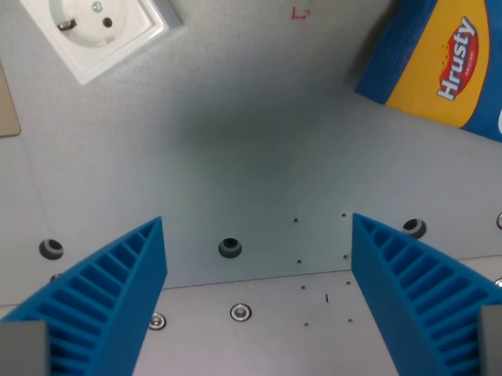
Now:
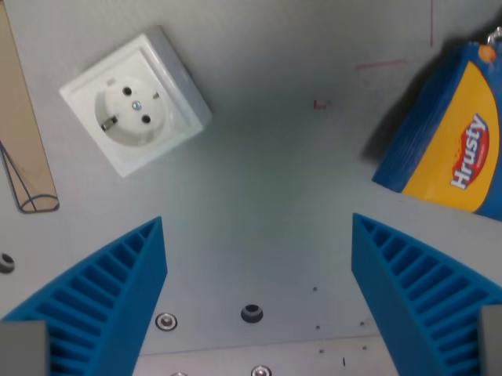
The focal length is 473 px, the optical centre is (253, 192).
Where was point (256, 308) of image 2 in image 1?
[235, 242]
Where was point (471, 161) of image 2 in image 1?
[459, 69]
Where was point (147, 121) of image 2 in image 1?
[109, 24]
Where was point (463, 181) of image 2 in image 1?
[451, 91]
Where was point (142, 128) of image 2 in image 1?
[104, 33]
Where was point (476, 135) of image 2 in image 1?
[464, 40]
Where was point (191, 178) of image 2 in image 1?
[162, 98]
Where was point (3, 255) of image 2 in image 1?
out of view
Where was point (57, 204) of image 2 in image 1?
[19, 130]
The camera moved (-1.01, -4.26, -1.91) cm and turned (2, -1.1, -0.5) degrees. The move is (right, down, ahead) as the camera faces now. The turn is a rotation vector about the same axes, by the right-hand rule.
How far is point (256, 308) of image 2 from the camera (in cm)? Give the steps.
In image 1: (235, 242)
Lens distortion: small
Without the rotation = (235, 242) rotated by (-2, 1.1, 0.5) degrees = (244, 259)
Disparity in y = 259 - 308 = -49 px
Pixels from centre = 259 - 192 = 67 px
Depth = (focal length * move down - pixels from centre * move ahead) / disparity = (473 * (-4.26) - 67 * (-1.91)) / (-49) = (-2014.98 - (-127.97)) / (-49) = -1887.01 / (-49) = 38.5 cm
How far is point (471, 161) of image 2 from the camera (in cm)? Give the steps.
In image 1: (459, 69)
Lens distortion: small
Without the rotation = (459, 69) rotated by (-2, 1.1, 0.5) degrees = (469, 87)
Disparity in y = 87 - 161 = -74 px
Pixels from centre = 87 - 192 = -105 px
Depth = (focal length * move down - pixels from centre * move ahead) / disparity = (473 * (-4.26) - (-105) * (-1.91)) / (-74) = (-2014.98 - 200.55) / (-74) = -2215.53 / (-74) = 29.9 cm
